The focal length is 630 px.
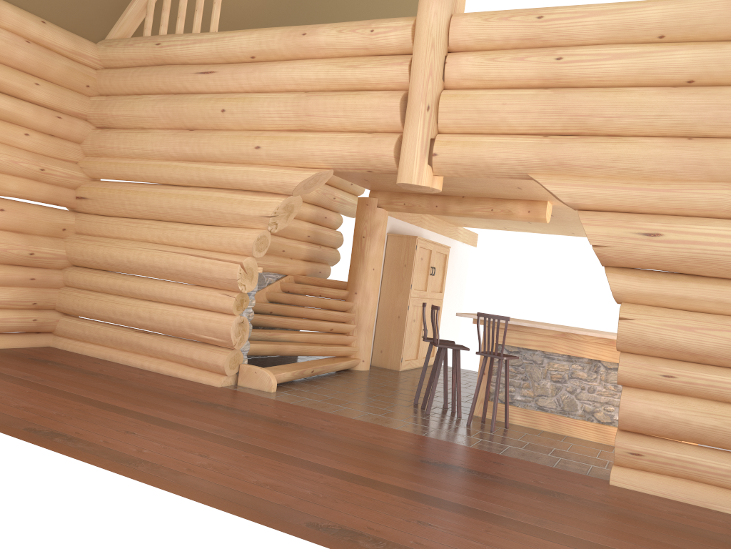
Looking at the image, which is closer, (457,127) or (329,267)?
(457,127)

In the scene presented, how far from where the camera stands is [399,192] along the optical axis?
34.6ft

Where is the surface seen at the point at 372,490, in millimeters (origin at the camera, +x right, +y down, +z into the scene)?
(50, 1586, 4651)

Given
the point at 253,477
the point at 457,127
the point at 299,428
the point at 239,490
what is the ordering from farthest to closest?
the point at 457,127 > the point at 299,428 > the point at 253,477 > the point at 239,490

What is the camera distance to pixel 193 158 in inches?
324

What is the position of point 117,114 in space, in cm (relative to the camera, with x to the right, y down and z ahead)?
(-345, -222, 881)

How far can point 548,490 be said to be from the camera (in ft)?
17.1

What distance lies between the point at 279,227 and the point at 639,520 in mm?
5109

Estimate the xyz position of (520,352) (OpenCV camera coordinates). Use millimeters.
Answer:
(1938, 976, 7902)

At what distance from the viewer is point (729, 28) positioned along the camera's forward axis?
222 inches

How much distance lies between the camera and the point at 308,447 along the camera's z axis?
5.56 metres

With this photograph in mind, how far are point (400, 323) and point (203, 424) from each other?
19.0ft

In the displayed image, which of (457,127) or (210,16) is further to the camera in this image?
(210,16)

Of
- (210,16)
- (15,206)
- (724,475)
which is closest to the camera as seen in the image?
(724,475)

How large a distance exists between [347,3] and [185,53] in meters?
4.46

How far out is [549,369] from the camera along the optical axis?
25.3 ft

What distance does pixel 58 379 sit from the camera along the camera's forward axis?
6960mm

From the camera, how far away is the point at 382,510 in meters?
4.28

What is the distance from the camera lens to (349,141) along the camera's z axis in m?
7.16

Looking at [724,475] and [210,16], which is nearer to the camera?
[724,475]

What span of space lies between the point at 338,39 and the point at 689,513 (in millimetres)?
5927

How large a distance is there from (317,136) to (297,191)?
70 cm

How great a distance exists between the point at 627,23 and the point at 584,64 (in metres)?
0.51
